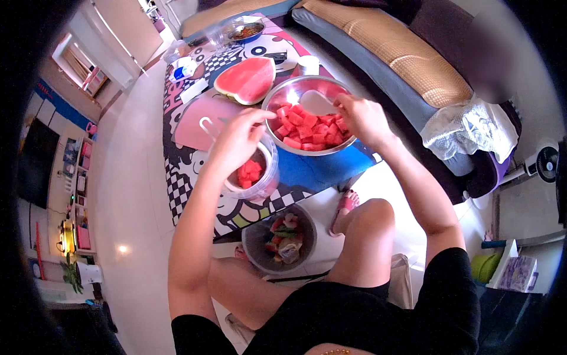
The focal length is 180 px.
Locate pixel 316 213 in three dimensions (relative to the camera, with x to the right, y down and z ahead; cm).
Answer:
(11.2, 14.4, 83.8)

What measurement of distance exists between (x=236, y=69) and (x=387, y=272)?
76.4 cm

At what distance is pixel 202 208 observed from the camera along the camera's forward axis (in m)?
0.25

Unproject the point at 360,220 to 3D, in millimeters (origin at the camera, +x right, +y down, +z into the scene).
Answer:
(162, 92, 411)

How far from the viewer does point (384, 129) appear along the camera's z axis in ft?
0.92

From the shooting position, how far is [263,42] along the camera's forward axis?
0.66 meters

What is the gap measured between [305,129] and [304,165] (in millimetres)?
90

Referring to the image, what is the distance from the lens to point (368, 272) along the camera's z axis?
0.41m

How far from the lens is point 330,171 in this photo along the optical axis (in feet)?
1.51

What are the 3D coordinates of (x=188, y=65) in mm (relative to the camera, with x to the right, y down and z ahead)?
(-480, -540, 604)

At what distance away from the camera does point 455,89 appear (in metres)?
0.57

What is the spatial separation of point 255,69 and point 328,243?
2.513 ft

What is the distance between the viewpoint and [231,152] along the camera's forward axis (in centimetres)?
26.1

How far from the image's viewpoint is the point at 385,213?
0.38 metres

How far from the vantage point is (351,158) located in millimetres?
466

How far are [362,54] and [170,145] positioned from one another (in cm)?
107.9

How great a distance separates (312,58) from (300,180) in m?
0.41

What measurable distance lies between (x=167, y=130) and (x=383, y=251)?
83.3 cm
